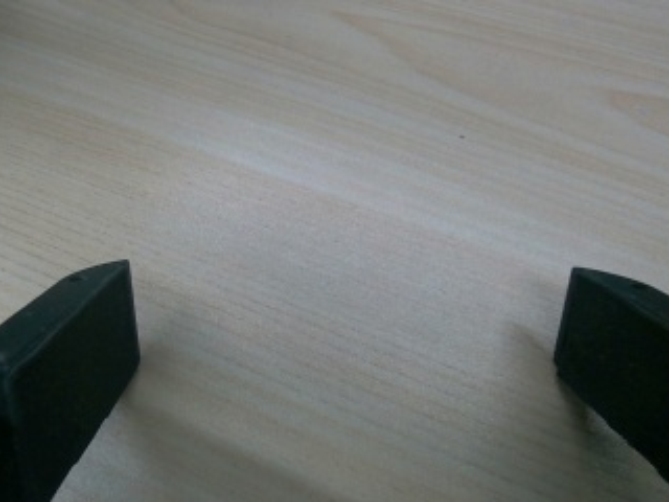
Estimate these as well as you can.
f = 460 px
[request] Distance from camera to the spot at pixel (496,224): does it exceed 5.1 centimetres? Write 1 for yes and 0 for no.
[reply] 1
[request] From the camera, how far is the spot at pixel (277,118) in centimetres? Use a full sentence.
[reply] From where the picture was taken, the spot at pixel (277,118) is about 13.4 centimetres away.
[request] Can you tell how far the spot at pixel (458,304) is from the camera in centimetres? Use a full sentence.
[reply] The spot at pixel (458,304) has a depth from the camera of 10.5 centimetres.
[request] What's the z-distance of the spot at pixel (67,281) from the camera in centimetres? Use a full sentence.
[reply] From the viewpoint of this photo, the spot at pixel (67,281) is 7.1 centimetres away.
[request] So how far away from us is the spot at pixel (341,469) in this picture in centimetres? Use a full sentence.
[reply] The distance from the camera to the spot at pixel (341,469) is 8.7 centimetres.
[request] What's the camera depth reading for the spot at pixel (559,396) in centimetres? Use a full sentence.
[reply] From where the picture was taken, the spot at pixel (559,396) is about 9.5 centimetres away.
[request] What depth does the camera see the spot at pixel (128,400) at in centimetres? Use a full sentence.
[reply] The spot at pixel (128,400) sits 8.4 centimetres from the camera.
